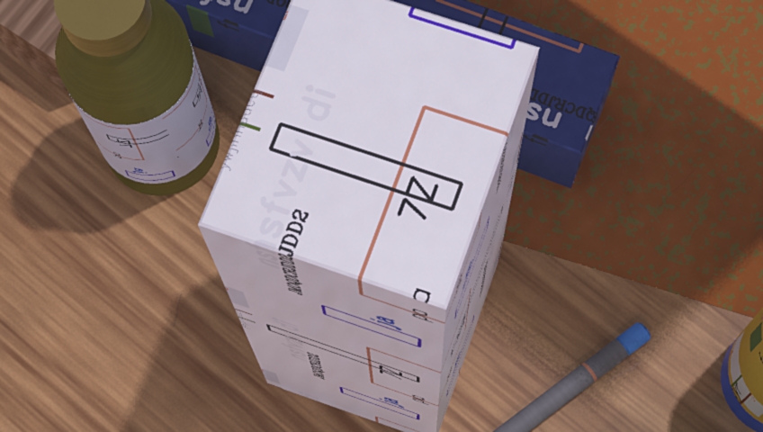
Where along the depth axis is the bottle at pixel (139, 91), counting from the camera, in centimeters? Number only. 51.9
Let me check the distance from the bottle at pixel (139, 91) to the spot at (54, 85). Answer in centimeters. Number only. 11.9
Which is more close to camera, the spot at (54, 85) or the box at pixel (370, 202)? box at pixel (370, 202)
